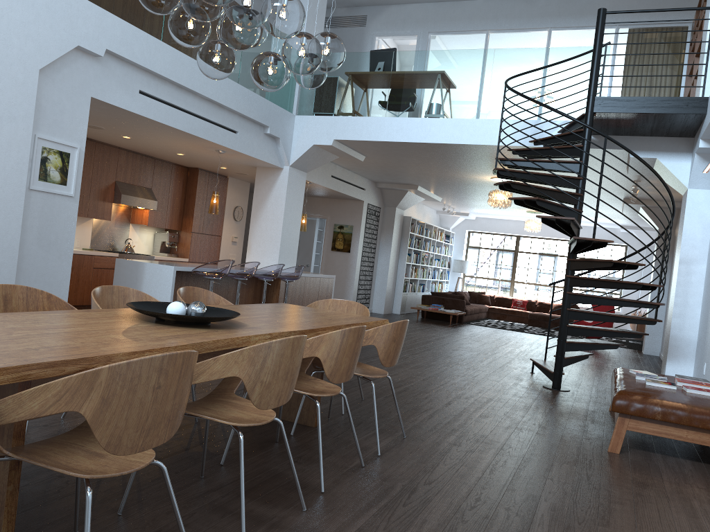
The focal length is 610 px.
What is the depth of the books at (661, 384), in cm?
505.7
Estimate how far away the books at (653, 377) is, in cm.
532.4
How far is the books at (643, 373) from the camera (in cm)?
563.8
